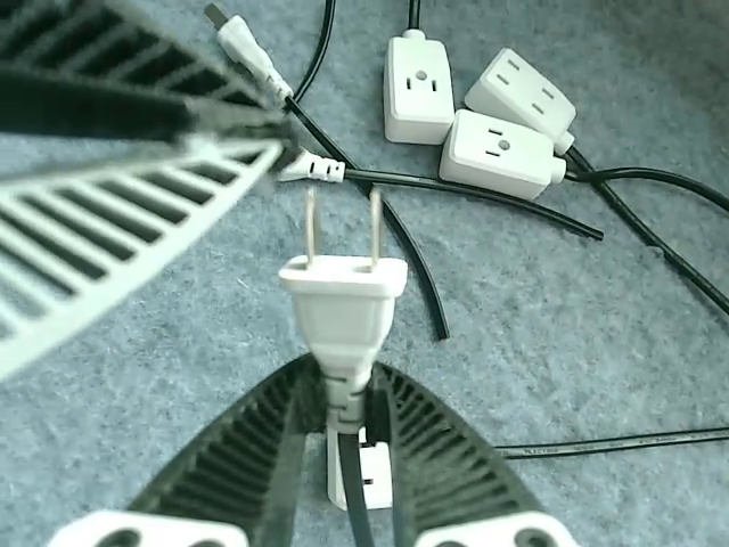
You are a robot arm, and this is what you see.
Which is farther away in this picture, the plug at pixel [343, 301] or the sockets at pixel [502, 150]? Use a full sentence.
Of the plug at pixel [343, 301] and the sockets at pixel [502, 150], the more distant from the viewpoint is the sockets.
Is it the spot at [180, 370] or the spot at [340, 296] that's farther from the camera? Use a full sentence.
Checking the spot at [180, 370] against the spot at [340, 296], the farther from the camera turns out to be the spot at [180, 370].
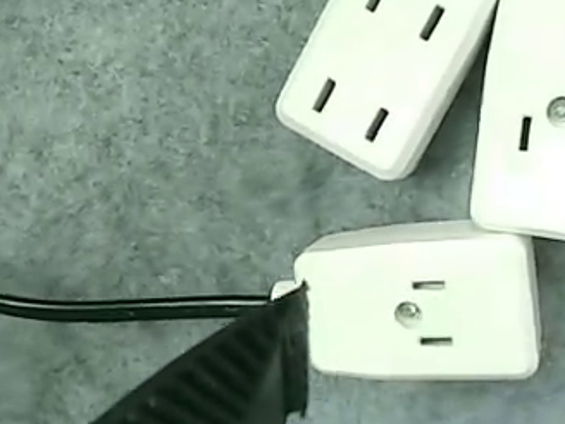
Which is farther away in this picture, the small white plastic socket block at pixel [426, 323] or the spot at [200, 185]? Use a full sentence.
Of the small white plastic socket block at pixel [426, 323] and the spot at [200, 185], the more distant from the viewpoint is the spot at [200, 185].
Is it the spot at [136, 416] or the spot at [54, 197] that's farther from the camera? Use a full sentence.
Checking the spot at [136, 416] against the spot at [54, 197], the farther from the camera turns out to be the spot at [54, 197].
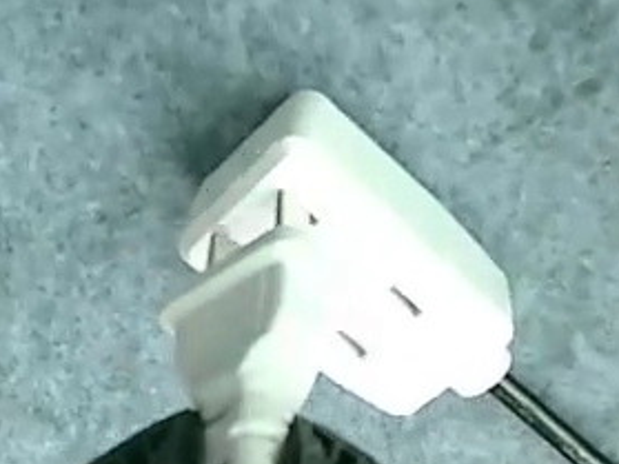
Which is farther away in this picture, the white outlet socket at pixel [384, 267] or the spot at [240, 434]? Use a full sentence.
Of the white outlet socket at pixel [384, 267] and the spot at [240, 434], the more distant from the viewpoint is the white outlet socket at pixel [384, 267].
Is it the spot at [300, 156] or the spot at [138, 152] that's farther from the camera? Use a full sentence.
Checking the spot at [300, 156] against the spot at [138, 152], the farther from the camera turns out to be the spot at [138, 152].
